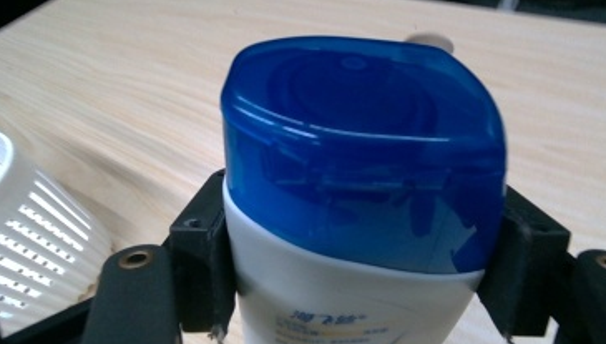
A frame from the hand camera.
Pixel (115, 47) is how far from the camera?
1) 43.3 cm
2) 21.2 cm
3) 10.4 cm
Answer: 1
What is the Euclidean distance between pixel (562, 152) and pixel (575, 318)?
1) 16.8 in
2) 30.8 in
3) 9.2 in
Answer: 3
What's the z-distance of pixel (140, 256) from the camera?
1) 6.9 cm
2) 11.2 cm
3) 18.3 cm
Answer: 1
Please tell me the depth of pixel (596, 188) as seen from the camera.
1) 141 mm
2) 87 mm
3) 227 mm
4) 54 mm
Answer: 3
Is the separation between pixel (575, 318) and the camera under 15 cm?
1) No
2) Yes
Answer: 2
